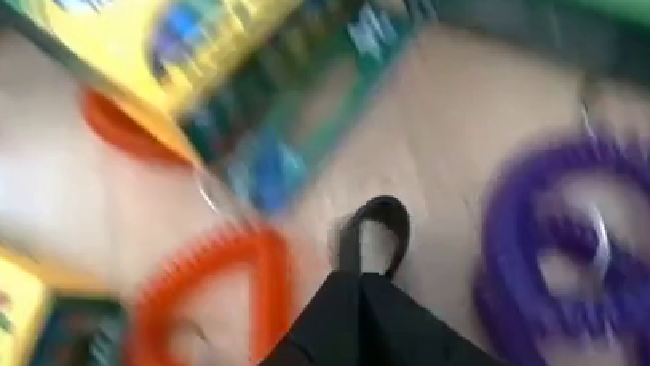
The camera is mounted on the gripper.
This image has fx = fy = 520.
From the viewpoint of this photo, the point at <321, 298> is 0.09 meters away.
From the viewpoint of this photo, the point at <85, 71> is 0.14 meters away.
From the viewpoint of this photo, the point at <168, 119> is 0.12 meters away.
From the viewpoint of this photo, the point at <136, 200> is 0.16 meters away.
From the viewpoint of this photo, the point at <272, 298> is 0.13 meters away.
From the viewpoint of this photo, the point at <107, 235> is 0.16 meters away.
